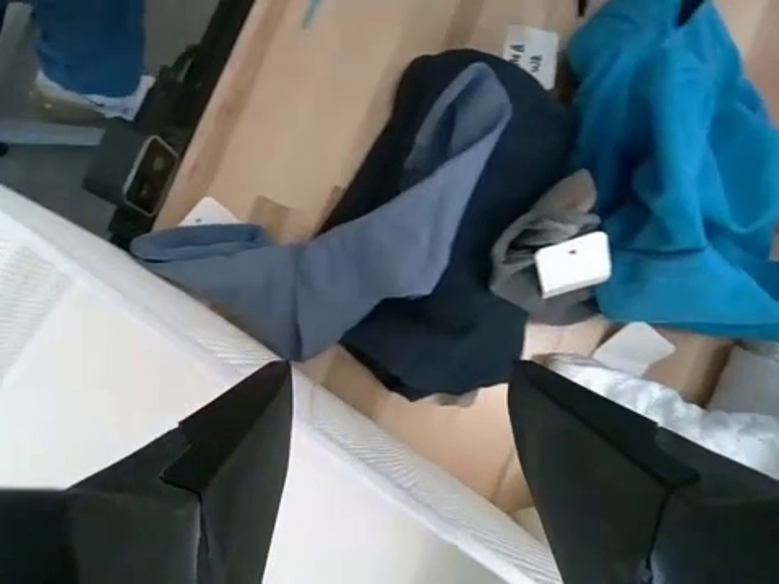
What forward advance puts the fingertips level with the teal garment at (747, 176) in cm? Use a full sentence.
Measured along the approach axis, the fingertips are short of the teal garment at (747, 176) by 20.9 cm.
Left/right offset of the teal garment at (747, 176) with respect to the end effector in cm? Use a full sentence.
To be in line with the teal garment at (747, 176), the fingertips should slide 21.9 cm to the right.
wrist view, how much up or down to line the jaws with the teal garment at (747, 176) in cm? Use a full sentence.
Measured in the wrist cam image, the teal garment at (747, 176)'s vertical distance from the end effector's aim line is 1.5 cm up.
